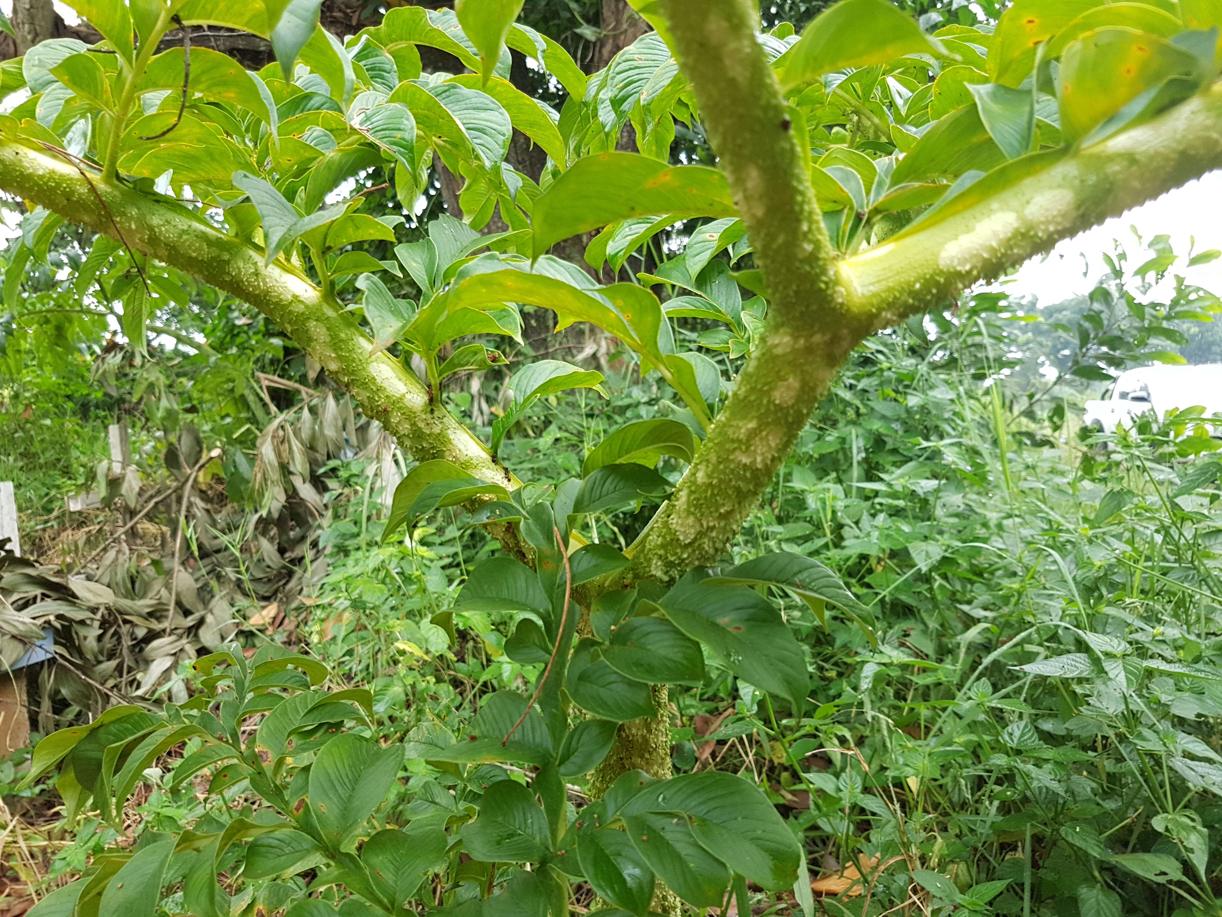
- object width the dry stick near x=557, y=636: 0.004 meters
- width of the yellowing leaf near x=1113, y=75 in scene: 0.042 meters
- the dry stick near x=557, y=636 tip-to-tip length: 0.152 meters
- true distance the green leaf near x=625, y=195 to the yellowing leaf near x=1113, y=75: 0.260 meters
